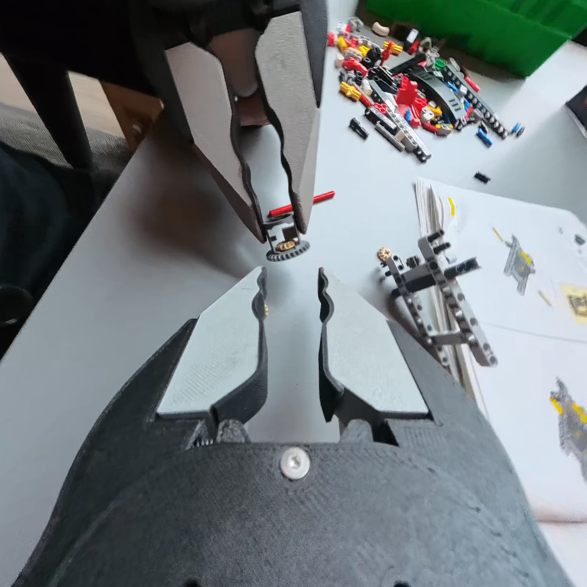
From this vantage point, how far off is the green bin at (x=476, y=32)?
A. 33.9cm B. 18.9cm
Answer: A
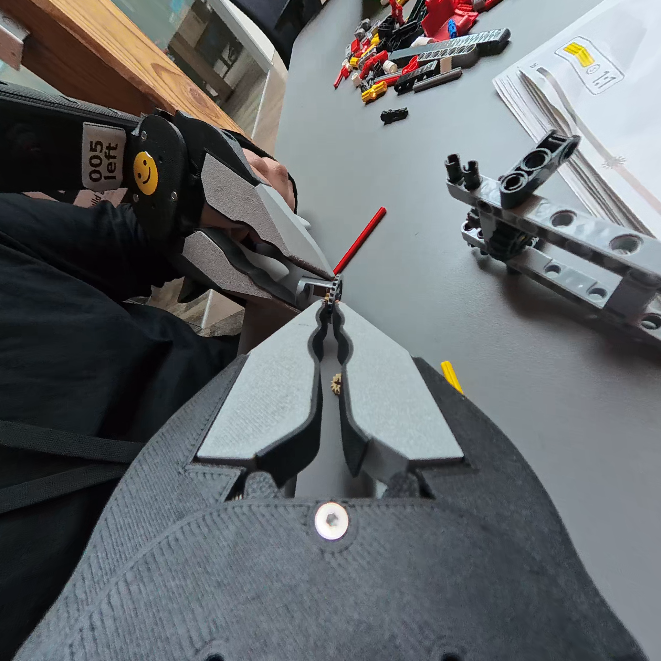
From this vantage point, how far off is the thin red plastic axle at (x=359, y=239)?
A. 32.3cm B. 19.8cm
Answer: B
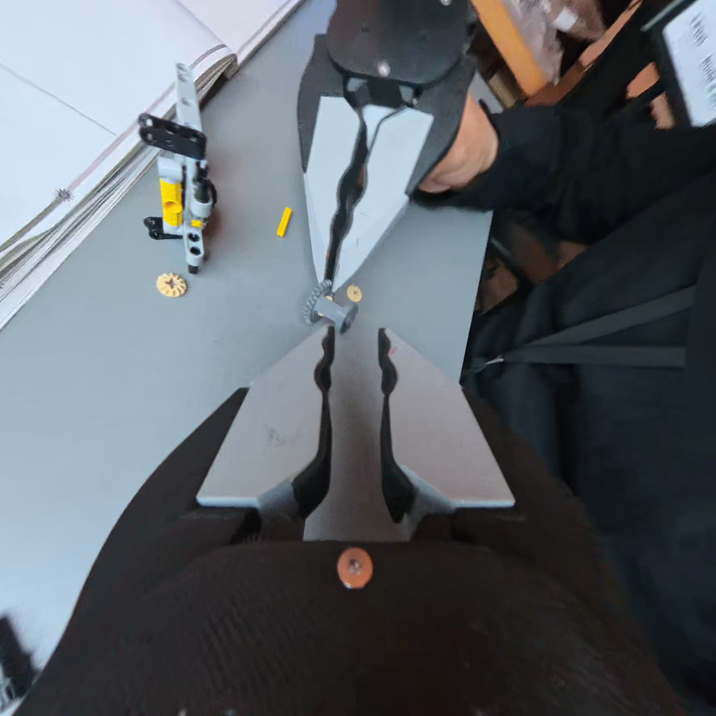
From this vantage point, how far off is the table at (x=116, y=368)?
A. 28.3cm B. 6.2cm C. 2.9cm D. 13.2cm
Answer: D
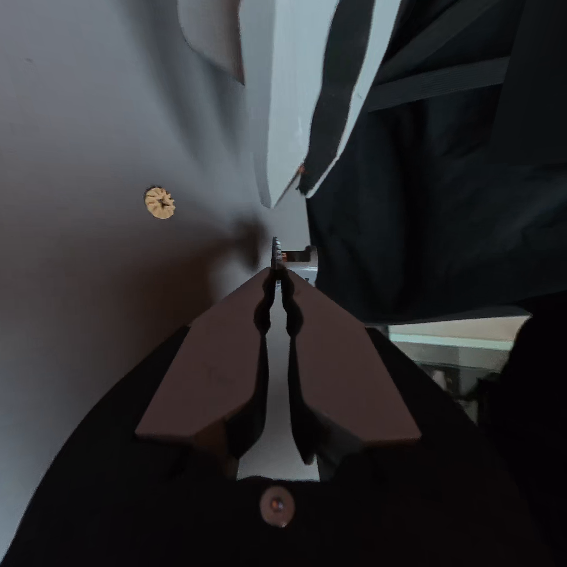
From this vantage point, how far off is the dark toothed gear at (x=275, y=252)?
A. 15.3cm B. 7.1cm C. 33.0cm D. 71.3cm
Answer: A
